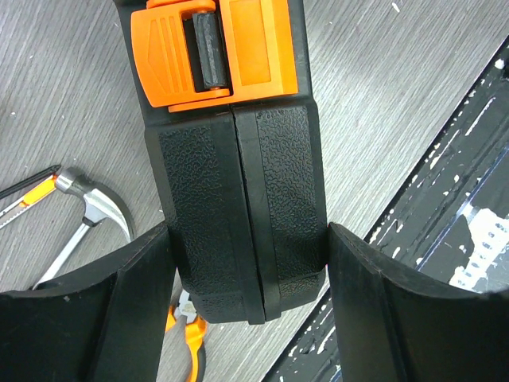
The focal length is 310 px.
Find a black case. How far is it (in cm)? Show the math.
Position in the image: (237, 169)
Opposite edges: (152, 167), (319, 143)
Size in the image = √((319 - 152)² + (167 - 143)²) = 169 px
Physical size ≈ 6.5 cm
Distance = focal length · physical size / size in the image = 310 · 6.5 / 169 = 11.9 cm
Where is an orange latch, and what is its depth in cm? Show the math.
Position in the image: (257, 29)
Opposite edges: (134, 59), (292, 40)
Size in the image = √((292 - 134)² + (59 - 40)²) = 159 px
Physical size ≈ 5.4 cm
Distance = focal length · physical size / size in the image = 310 · 5.4 / 159 = 10.5 cm
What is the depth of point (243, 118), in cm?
11.0
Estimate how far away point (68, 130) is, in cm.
24.0
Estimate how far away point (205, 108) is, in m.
0.11
